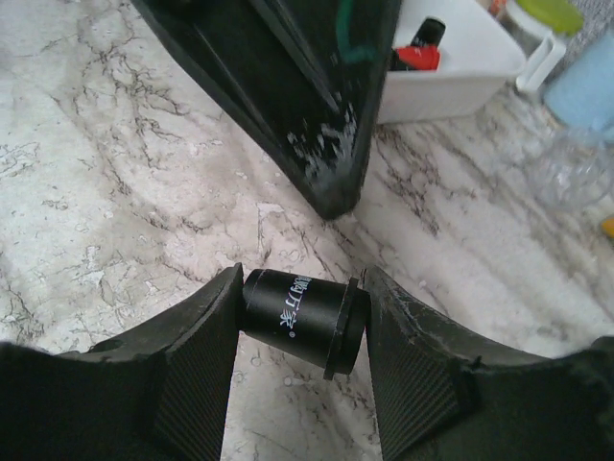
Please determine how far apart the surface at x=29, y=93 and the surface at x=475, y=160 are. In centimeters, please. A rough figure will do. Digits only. 37
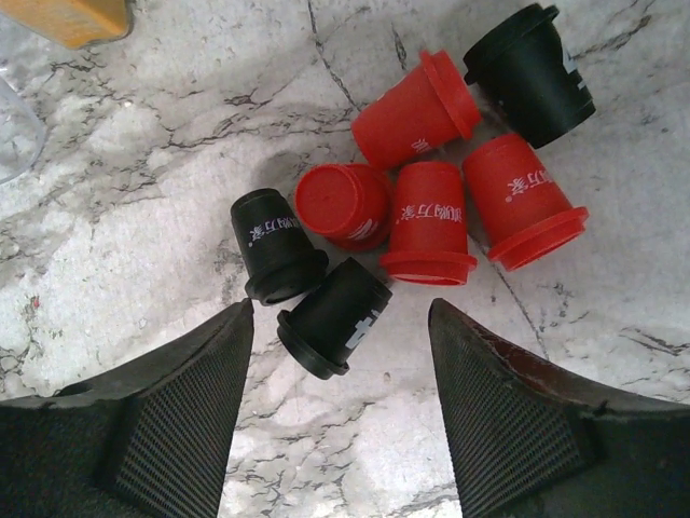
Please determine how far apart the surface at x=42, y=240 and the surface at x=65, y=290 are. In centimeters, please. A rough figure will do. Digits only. 3
